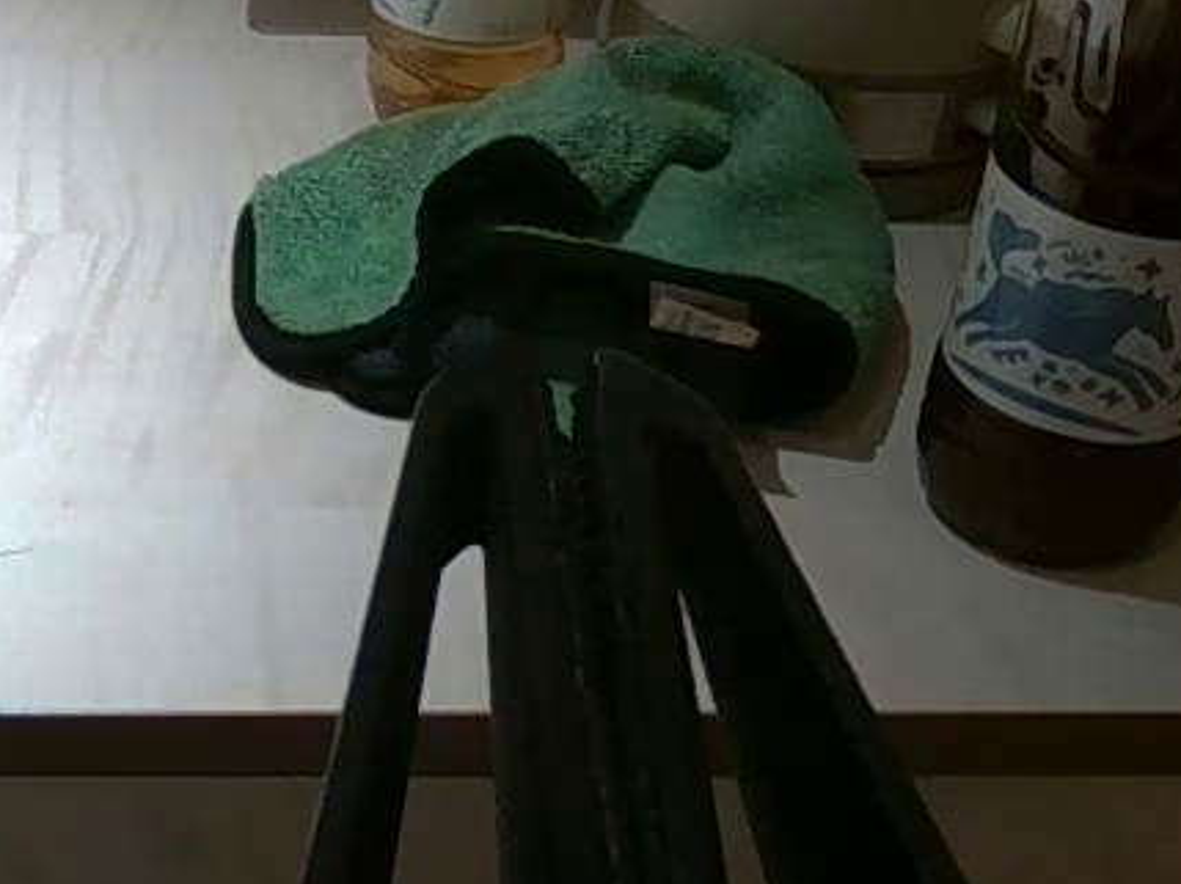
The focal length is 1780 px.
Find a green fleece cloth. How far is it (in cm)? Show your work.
Position in the image: (631, 207)
Edges: (241, 224), (885, 229)
Size in the image = √((885 − 241)² + (229 − 224)²) = 644 px
True size ≈ 18.5 cm
Depth = focal length × true size ÷ size in the image = 1780 × 18.5 ÷ 644 = 51.1 cm
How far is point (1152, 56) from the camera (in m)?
0.349
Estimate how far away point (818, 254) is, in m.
0.467
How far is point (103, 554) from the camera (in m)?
0.417
